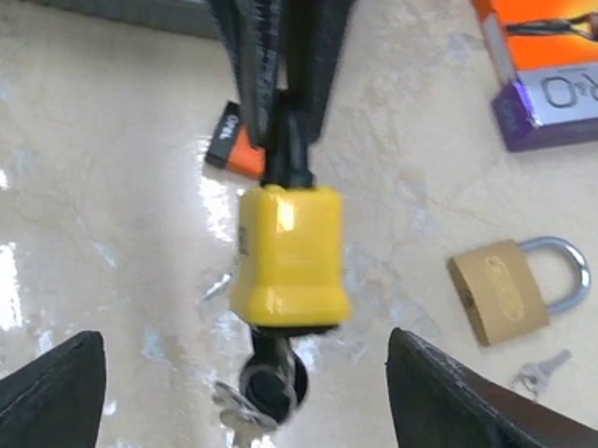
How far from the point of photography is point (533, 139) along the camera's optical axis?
482mm

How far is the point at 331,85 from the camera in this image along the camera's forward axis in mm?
169

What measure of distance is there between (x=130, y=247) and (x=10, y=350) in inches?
4.01

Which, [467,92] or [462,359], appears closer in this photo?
[462,359]

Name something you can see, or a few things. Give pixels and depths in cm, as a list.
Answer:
- black-headed key [278,383]: 16.6 cm

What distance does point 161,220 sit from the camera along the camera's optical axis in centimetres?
42.1

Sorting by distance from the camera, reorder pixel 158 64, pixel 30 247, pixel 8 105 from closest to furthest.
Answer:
pixel 30 247, pixel 8 105, pixel 158 64

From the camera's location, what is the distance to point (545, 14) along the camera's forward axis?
1.704ft

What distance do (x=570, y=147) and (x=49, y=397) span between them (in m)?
0.490

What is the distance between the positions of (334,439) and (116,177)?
9.15 inches

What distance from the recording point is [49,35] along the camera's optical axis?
45.2 cm

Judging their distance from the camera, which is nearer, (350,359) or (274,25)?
(274,25)

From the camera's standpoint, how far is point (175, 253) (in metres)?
0.415

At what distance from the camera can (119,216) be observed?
0.417m

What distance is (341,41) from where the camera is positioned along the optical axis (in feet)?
0.531

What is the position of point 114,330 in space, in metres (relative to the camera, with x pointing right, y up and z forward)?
(-0.121, -0.069, 0.390)

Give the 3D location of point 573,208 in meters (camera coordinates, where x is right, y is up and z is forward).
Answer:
(0.211, 0.011, 0.490)

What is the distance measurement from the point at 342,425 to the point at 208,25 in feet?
0.969
